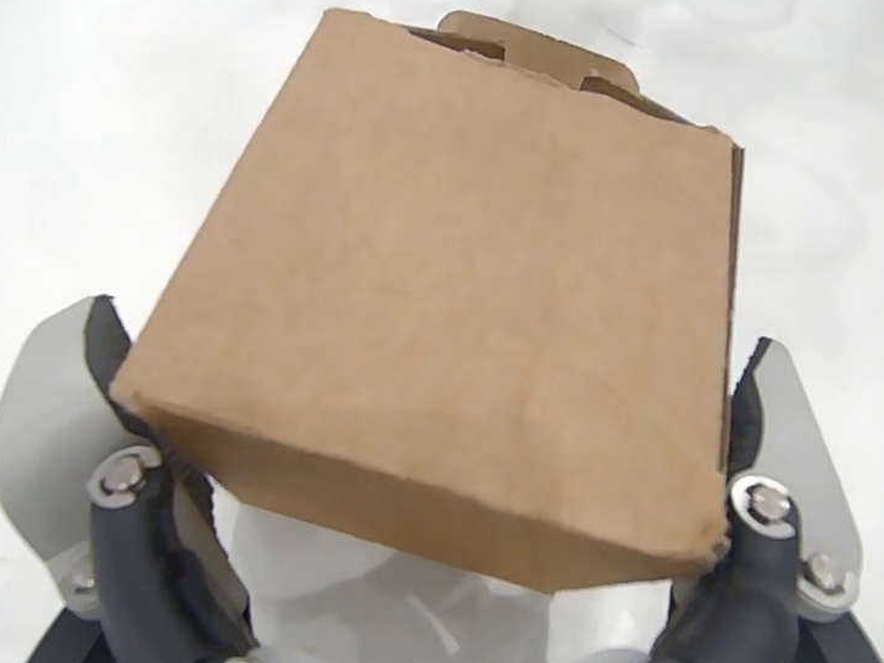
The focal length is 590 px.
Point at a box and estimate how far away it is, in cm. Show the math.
Pixel: (439, 322)
Edge pixels: (209, 212), (726, 369)
Apparent span = √((726 − 209)² + (369 − 212)²) = 540 px
Physical span ≈ 7.9 cm
Distance = focal length × physical span / apparent span = 590 × 7.9 / 540 = 8.6 cm
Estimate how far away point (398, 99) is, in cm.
9.9
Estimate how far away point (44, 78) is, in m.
0.19
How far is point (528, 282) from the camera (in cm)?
8.6
